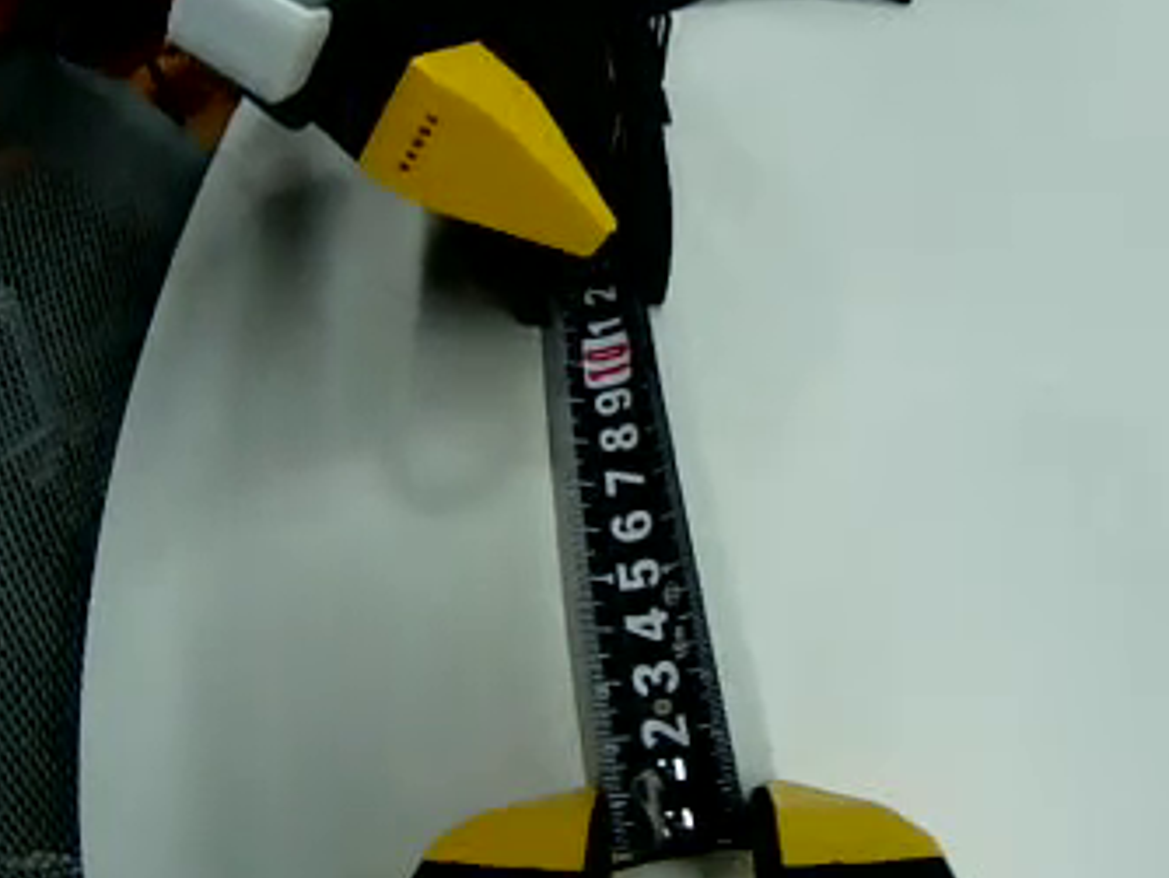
Seen from the camera, the tape measure @ (x=649, y=676) lies at a depth of 4.8 in.
To fit around the tape measure @ (x=649, y=676), the fingers should spread 1.0 in.
